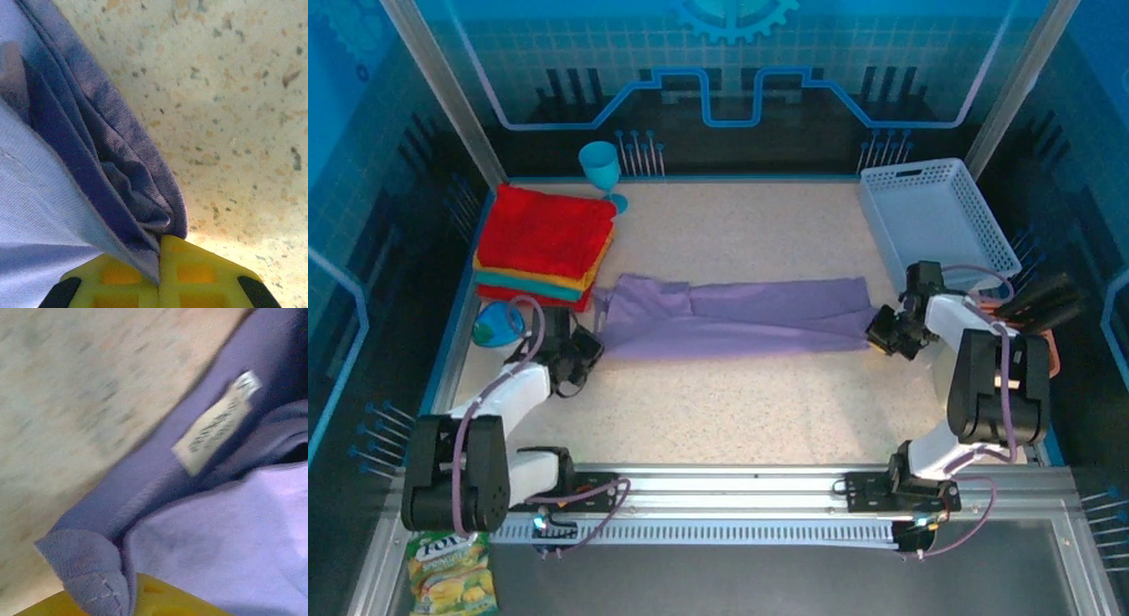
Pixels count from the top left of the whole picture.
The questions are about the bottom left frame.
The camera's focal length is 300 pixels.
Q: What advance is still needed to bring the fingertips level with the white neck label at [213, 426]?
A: About 0.048 meters.
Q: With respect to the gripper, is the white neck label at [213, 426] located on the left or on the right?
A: Right.
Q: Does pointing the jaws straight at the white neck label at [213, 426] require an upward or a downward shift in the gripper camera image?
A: Up.
